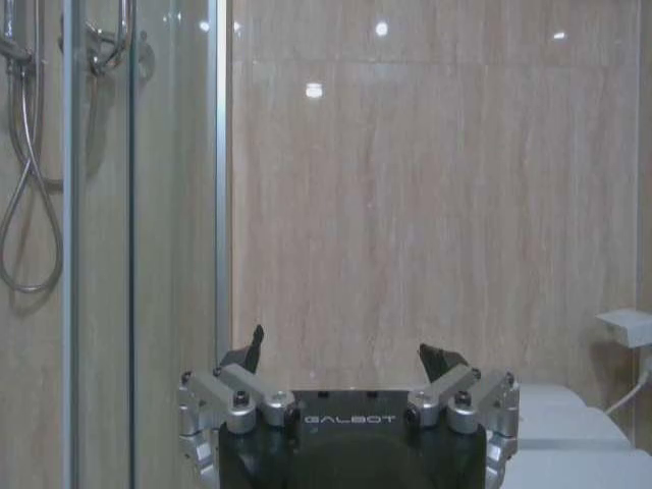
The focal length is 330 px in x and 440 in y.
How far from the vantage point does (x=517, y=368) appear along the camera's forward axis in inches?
31.98

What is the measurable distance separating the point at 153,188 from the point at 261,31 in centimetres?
49.7

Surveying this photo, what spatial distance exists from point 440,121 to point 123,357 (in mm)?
765

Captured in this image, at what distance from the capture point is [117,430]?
38.8cm

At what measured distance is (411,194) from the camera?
814 mm

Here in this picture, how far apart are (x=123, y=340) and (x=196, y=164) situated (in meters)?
0.34

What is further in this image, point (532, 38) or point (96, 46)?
point (532, 38)

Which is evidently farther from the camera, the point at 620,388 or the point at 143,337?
the point at 620,388

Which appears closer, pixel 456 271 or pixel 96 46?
pixel 96 46

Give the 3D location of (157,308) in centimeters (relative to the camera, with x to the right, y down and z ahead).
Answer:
(-25.2, 6.7, 48.8)

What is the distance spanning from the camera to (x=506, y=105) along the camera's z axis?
0.84 metres

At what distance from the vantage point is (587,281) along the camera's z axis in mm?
823

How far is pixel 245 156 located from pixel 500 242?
655 millimetres

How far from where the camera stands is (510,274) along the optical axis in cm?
81.9

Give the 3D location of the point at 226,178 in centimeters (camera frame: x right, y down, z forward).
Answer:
(-23.4, -12.0, 76.5)

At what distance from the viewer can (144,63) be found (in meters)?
0.46

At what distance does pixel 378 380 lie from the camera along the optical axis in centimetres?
78.1

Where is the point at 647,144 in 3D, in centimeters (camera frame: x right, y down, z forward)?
(80.9, -19.6, 81.9)

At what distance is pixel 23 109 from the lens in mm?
764

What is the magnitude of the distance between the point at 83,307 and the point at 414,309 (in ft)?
2.15

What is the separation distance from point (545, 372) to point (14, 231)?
4.229 ft
